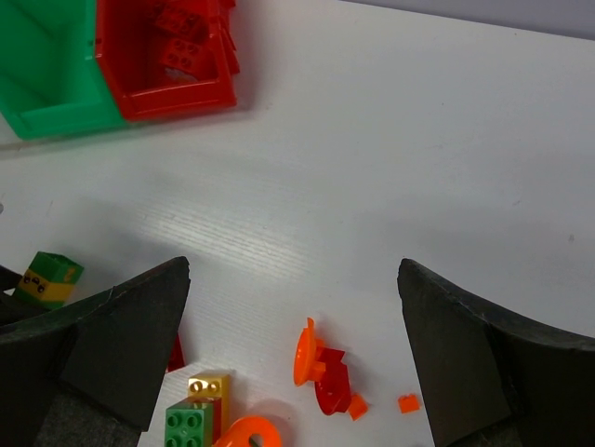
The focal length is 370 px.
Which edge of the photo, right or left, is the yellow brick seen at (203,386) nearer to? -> Left.
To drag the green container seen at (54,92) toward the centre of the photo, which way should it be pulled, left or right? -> Right.
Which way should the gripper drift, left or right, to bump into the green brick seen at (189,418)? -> Left.
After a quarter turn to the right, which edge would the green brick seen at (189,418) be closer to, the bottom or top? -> Top.
